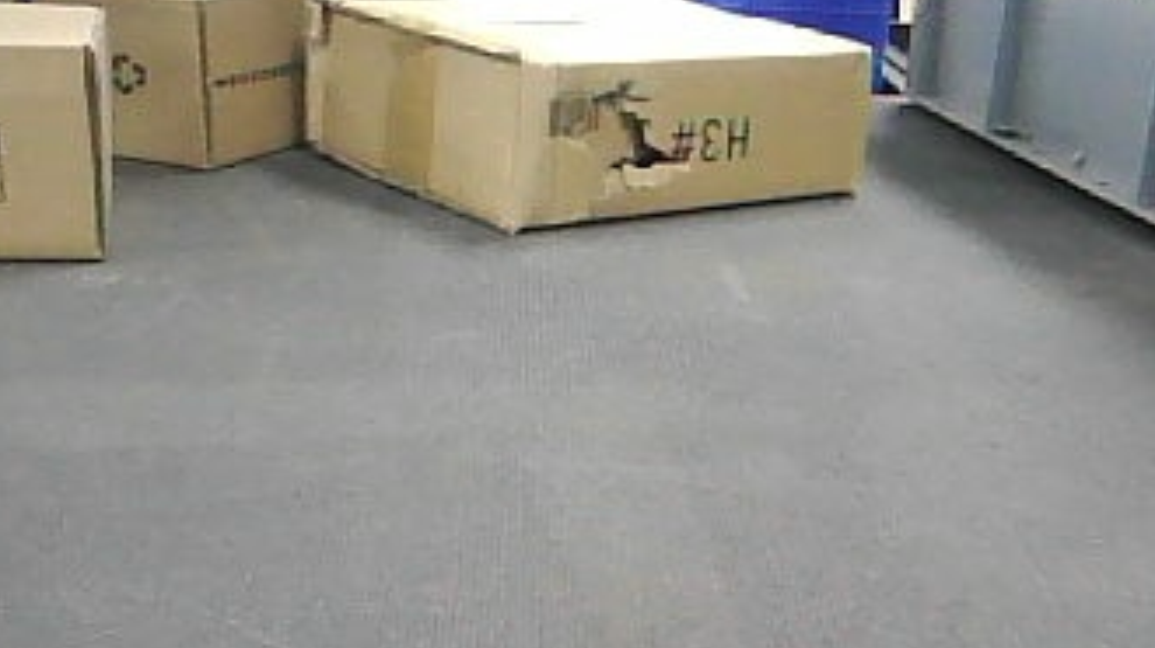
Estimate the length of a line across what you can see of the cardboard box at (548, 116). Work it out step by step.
Physical size: about 33.8 cm
Edges: (309, 113), (866, 121)
Apparent size = sqrt((866 - 309)^2 + (121 - 113)^2) = 557 px
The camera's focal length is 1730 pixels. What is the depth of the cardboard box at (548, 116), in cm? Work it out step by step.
Depth = focal length * physical size / apparent size = 1730 * 33.8 / 557 = 105.0 cm
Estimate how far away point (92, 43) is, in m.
0.803
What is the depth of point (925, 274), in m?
0.892
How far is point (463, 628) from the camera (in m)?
0.501
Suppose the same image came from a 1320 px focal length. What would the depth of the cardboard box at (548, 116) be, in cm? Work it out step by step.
Depth = focal length * physical size / apparent size = 1320 * 33.8 / 557 = 80.1 cm
